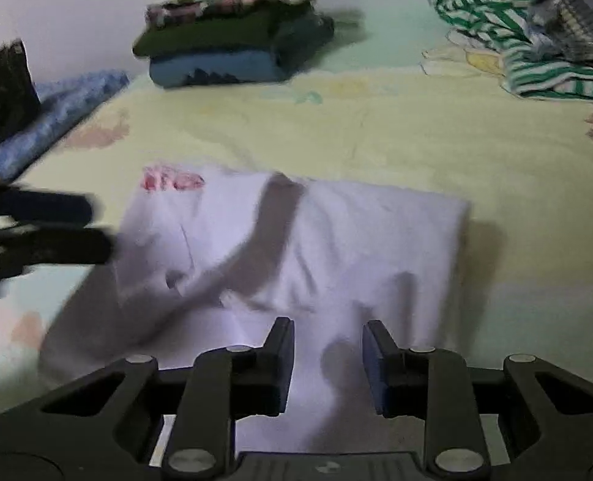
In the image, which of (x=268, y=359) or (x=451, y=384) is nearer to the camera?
(x=451, y=384)

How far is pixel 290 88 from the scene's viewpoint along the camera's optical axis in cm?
50.5

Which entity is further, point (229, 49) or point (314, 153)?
point (229, 49)

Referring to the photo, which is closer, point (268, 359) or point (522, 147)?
point (268, 359)

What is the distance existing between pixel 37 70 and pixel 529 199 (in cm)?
117.6

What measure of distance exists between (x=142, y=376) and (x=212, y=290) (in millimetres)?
158

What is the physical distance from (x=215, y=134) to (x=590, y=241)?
0.36 metres

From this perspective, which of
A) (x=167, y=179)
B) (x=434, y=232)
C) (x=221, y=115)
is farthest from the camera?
(x=221, y=115)

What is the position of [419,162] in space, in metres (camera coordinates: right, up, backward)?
(0.096, 0.061, -0.344)

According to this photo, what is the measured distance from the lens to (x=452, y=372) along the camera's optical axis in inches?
3.25

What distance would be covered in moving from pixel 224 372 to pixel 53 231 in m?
0.12

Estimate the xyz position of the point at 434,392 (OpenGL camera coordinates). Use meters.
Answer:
(0.024, -0.027, -0.075)

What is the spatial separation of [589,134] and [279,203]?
0.27 meters

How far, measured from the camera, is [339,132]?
0.41 m

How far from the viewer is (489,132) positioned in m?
0.35

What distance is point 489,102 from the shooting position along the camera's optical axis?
0.39m

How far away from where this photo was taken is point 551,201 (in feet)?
0.91

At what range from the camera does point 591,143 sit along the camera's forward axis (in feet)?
1.02

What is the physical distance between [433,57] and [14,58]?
0.69m

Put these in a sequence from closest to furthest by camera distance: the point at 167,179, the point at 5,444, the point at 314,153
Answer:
the point at 5,444, the point at 167,179, the point at 314,153

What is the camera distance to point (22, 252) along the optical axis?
15.0 centimetres

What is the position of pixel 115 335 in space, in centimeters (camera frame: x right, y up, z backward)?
(-9.9, -5.3, -23.3)

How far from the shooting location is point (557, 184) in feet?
0.95
